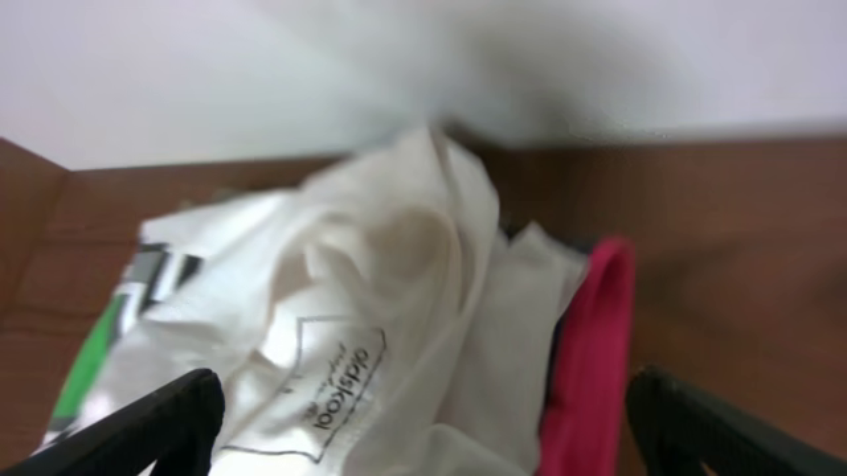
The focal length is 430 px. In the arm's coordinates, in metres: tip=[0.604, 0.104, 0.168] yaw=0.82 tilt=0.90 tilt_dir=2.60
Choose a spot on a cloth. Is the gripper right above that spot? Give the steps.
Cloth: at (357, 298)
Where the gripper would land: (472, 405)
Gap right in the image ≈ -0.044 m
Gap up in the image ≈ 0.041 m
Image right, in the arm's axes = (cos(yaw), sin(yaw)) = (cos(0.82), sin(0.82)) = (0.682, 0.731)
Image up, in the arm's axes = (-sin(yaw), cos(yaw)) = (-0.731, 0.682)
Move = gap right * image right + gap up * image up = -0.044 * (0.682, 0.731) + 0.041 * (-0.731, 0.682) = (-0.060, -0.004) m
Goal = tip + move = (0.604, 0.104) + (-0.060, -0.004) = (0.544, 0.100) m
Distance to move = sqrt((-0.060)^2 + (-0.004)^2) = 0.060 m
Lined up (within 0.02 m)? 0.060 >= 0.02, so no
